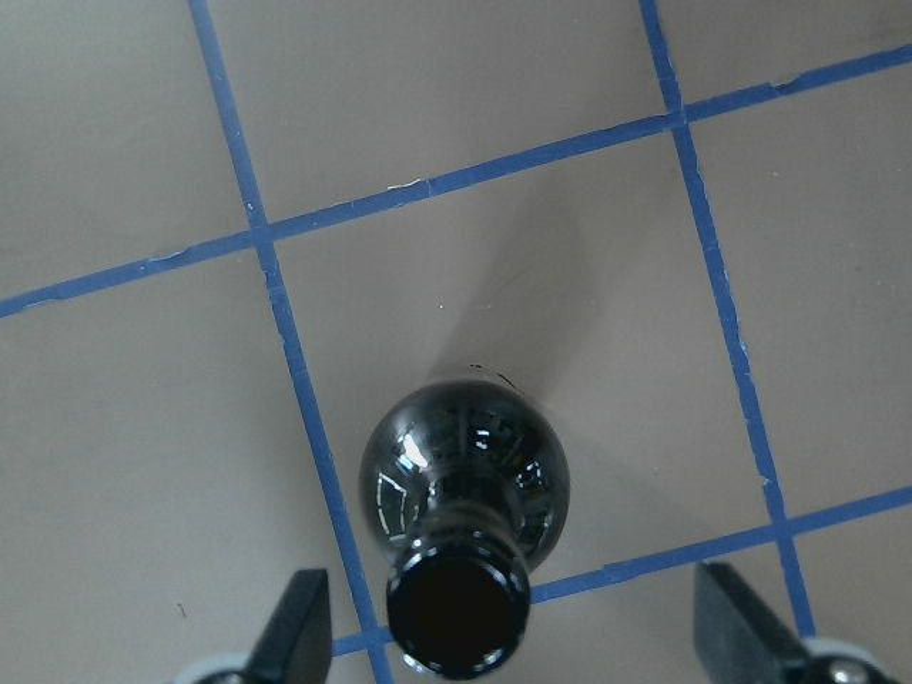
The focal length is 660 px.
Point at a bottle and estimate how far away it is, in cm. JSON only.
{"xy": [463, 466], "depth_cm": 19.0}
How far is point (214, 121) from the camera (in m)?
0.37
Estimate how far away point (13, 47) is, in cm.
36.9
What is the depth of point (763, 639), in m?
0.12
